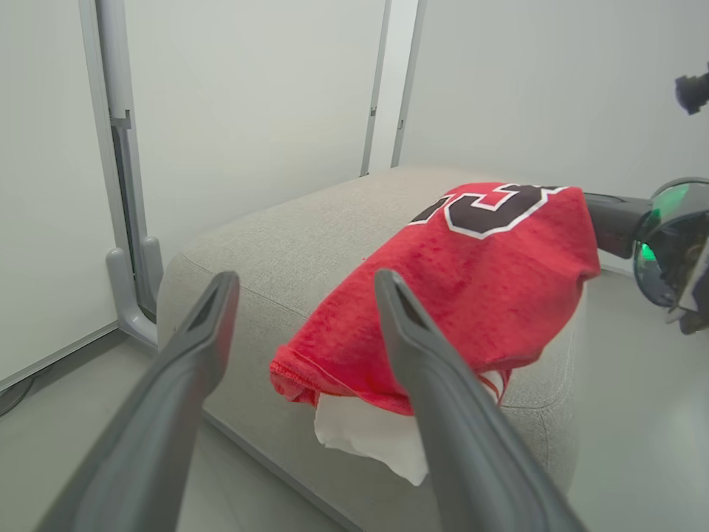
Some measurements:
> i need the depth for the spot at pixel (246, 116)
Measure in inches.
34.3
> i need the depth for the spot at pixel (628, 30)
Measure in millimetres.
1007
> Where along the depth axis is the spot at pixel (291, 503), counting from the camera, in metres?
0.542
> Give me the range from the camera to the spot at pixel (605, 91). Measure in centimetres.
108.5
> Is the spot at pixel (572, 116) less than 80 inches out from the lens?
yes
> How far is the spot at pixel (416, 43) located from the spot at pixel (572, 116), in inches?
22.6
